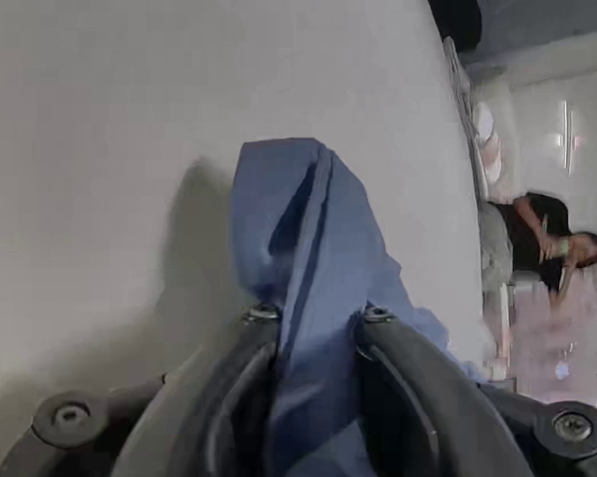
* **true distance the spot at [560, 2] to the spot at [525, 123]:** 5ft.
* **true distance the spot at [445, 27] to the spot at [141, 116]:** 7ft.
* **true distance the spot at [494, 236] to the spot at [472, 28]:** 4ft.
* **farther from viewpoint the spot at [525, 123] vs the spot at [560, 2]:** The spot at [525, 123].
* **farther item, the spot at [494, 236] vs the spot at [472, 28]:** The spot at [472, 28].
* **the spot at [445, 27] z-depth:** 5ft.
